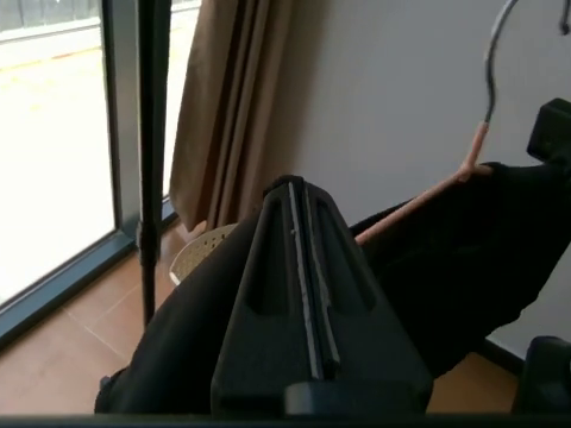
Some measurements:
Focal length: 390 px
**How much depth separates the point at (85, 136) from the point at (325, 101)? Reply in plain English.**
Compared with the point at (85, 136), the point at (325, 101) is farther from the lens by 7.1 in.

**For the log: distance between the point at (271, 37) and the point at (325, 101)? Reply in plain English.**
A straight line from the point at (271, 37) to the point at (325, 101) would be 10.9 in long.

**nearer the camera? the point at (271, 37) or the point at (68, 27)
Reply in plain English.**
Between the point at (271, 37) and the point at (68, 27), the one more in the foreground is the point at (68, 27).

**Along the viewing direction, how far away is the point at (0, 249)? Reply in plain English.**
The range from the camera to the point at (0, 249) is 44.0 in.

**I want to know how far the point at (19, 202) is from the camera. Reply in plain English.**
From the lens, the point at (19, 202) is about 42.8 in away.

